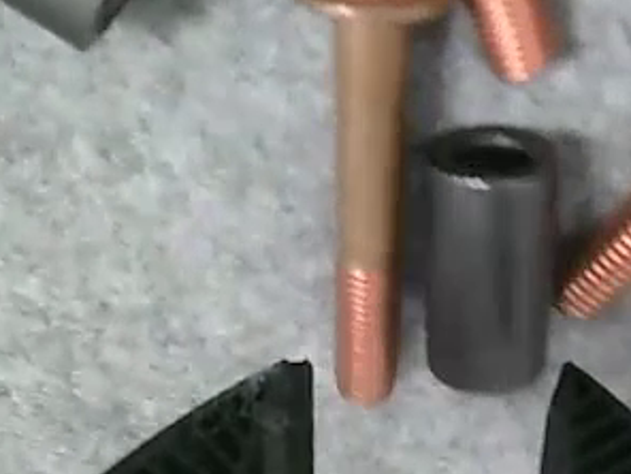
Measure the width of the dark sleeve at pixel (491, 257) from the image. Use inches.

0.7 inches.

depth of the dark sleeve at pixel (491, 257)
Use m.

0.127 meters.

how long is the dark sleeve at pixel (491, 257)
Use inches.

1.5 inches.

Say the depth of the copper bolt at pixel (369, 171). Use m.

0.127 meters.

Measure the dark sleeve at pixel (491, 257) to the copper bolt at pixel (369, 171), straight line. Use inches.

0.8 inches.

